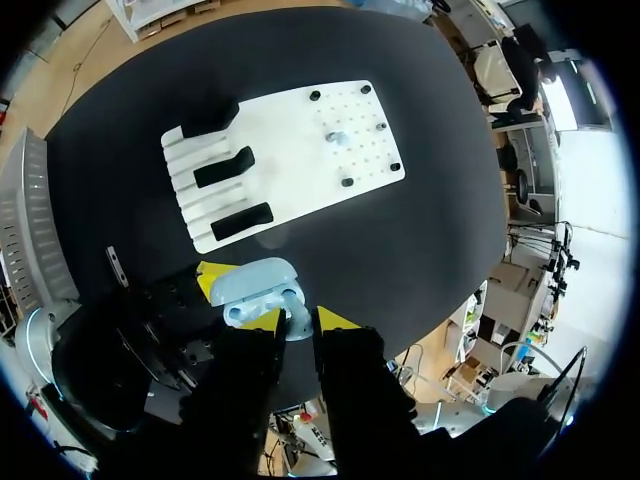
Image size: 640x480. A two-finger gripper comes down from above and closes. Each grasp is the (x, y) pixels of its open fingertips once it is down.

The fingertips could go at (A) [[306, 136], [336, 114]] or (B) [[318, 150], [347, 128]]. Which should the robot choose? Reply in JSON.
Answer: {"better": "B", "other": "misses"}

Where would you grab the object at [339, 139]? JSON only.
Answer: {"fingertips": [[330, 156], [340, 128]]}

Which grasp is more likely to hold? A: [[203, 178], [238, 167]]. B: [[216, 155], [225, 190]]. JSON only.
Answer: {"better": "B", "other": "too_narrow"}

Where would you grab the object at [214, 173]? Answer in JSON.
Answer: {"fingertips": [[219, 153], [231, 188]]}

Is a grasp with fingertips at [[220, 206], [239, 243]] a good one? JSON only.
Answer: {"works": true}

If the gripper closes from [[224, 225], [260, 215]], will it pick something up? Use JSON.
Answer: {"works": false, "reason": "too_narrow"}

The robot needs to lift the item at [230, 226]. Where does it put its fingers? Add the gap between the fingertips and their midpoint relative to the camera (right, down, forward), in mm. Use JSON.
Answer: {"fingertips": [[235, 202], [248, 238]], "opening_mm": 42, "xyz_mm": [-71, -14, 225]}

